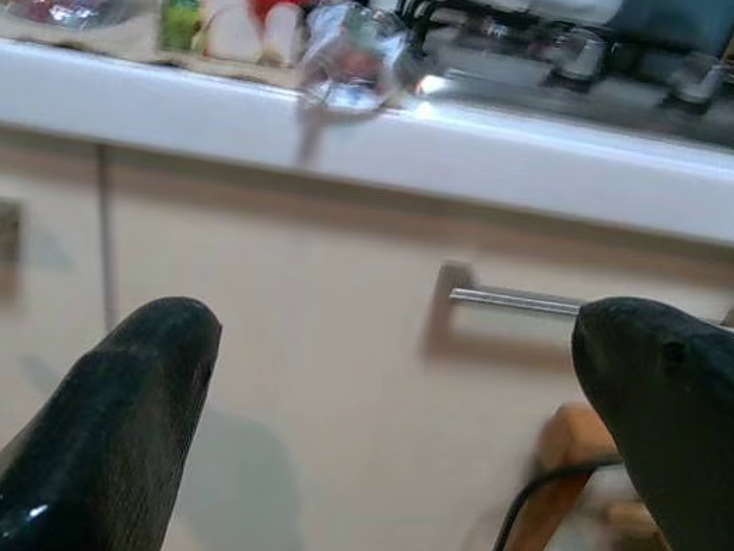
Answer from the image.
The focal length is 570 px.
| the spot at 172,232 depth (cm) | 32 |
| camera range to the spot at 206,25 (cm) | 29 |
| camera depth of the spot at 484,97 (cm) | 32 |
